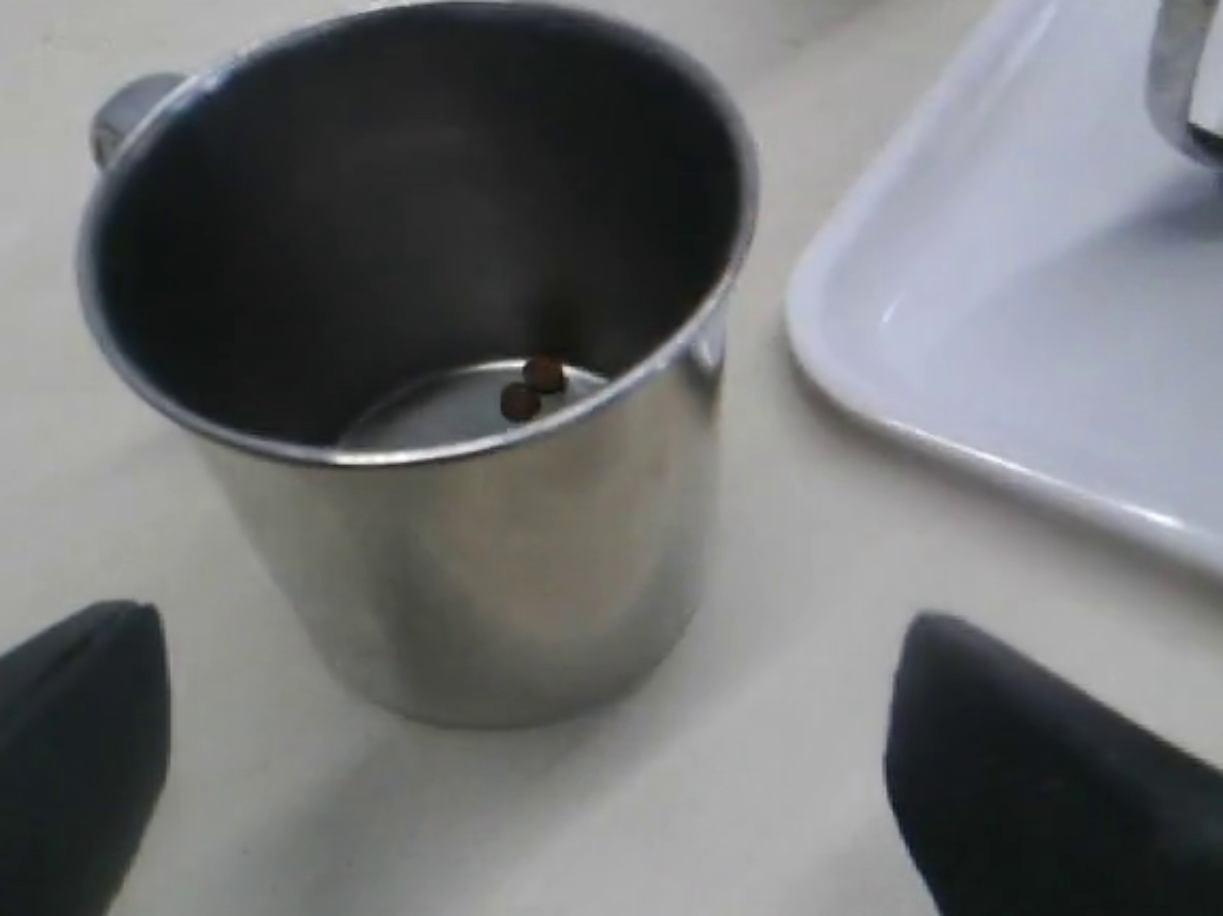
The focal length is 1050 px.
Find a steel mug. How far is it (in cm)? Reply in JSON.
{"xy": [420, 197], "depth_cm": 16.2}
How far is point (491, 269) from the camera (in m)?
0.18
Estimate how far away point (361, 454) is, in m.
0.09
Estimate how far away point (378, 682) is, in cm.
15.6
